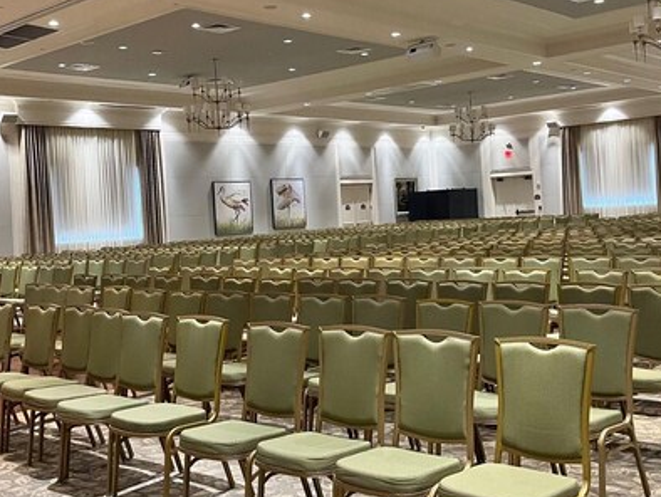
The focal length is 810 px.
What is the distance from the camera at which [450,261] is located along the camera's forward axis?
29.7 ft

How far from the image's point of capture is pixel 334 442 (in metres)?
3.91

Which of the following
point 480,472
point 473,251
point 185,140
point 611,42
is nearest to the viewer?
point 480,472

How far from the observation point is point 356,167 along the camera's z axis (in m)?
29.3

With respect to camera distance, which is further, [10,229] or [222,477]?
[10,229]

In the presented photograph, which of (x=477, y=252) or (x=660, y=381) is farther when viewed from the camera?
(x=477, y=252)

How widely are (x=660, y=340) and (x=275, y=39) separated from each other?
1104 centimetres

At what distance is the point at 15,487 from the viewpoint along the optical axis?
5.12 m

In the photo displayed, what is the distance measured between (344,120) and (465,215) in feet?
22.1

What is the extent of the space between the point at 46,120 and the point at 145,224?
4011 millimetres

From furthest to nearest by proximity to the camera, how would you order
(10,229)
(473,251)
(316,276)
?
(10,229), (473,251), (316,276)

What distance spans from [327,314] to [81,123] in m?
16.3

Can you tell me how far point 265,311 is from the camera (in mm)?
6034

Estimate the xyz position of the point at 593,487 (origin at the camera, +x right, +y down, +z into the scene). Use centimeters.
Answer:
(138, 126, 430)

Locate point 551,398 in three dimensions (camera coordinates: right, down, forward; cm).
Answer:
(93, 63, 343)

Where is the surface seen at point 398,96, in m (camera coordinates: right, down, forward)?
(2.03, -4.54, 23.91)

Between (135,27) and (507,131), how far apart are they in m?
20.1

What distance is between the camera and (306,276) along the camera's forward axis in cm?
901

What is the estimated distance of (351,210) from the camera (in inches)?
1150

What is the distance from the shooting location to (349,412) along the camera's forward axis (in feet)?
13.5

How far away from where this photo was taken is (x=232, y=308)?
21.1 ft

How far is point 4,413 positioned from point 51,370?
1.49 feet

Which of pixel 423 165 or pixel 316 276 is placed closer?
pixel 316 276
